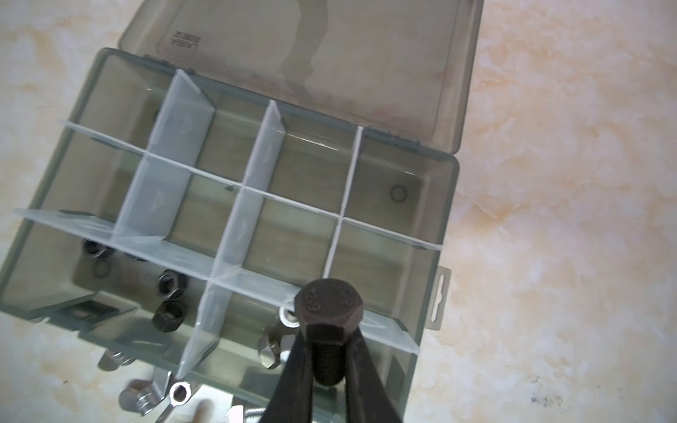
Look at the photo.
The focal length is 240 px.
Please determine whether the black bolt is closer to the camera than the spot at pixel <610, 185>. Yes or no? Answer: Yes.
